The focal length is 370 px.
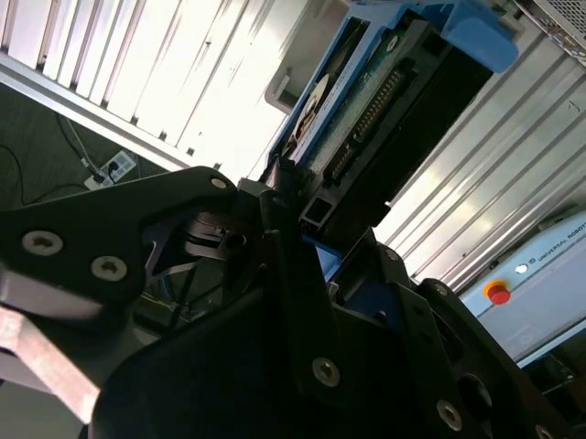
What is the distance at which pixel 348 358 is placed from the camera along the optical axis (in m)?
0.07

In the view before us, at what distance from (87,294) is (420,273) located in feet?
1.94

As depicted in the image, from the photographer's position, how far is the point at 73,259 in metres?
0.07

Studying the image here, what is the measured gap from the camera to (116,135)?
0.48m

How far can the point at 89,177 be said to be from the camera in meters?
1.42

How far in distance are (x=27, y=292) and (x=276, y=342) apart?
0.146 ft

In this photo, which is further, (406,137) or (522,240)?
(522,240)

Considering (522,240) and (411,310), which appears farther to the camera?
(522,240)

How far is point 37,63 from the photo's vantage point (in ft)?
1.43

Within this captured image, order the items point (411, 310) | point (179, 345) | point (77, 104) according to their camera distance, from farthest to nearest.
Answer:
point (77, 104)
point (411, 310)
point (179, 345)

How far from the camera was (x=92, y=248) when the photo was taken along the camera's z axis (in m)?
0.07

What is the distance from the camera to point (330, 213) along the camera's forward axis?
4.85 inches

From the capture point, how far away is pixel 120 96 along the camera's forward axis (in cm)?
45.2

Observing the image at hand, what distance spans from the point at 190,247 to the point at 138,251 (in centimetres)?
3.2

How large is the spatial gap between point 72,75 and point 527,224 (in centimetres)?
66.0

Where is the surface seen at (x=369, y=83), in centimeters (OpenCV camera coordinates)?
(2.6, -4.4, 11.9)

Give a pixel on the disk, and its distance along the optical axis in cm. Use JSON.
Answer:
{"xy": [366, 101], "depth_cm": 11.4}

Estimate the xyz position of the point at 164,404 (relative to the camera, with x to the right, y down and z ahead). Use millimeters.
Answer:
(-19, 28, 55)
